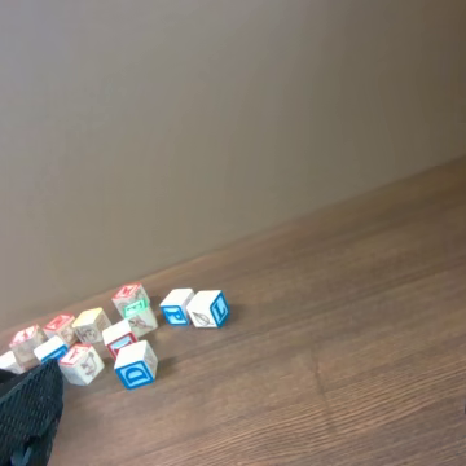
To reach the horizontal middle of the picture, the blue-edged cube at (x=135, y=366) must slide right.
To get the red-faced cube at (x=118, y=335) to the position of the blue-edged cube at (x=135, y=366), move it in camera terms 3.3 cm right, 1.8 cm down and 4.8 cm back.
